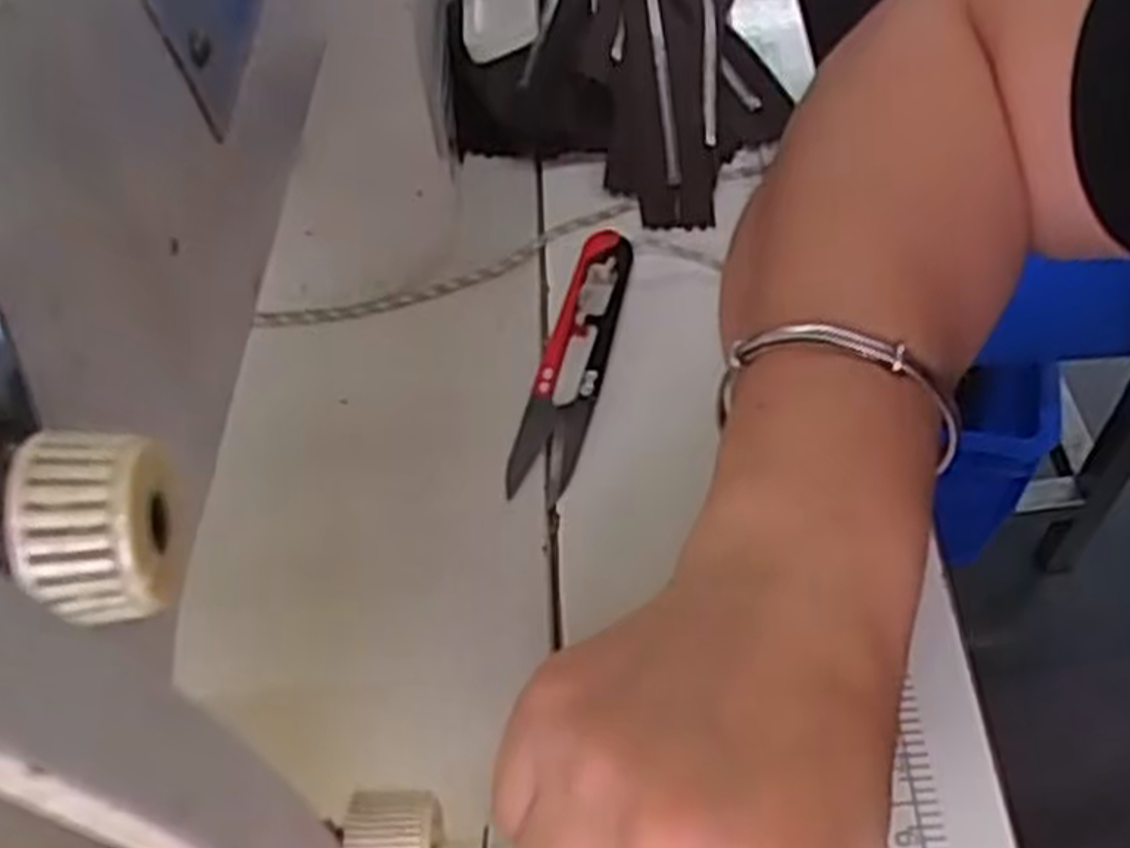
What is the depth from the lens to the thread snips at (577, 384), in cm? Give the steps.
Opposite edges: (602, 228), (517, 495)
Physical span across the view ≈ 9.0 cm
Span in the image = √((602 − 517)² + (495 − 228)²) = 280 px
Focal length ≈ 1130 px
Depth = focal length × physical span / span in the image = 1130 × 9.0 / 280 = 36.3 cm
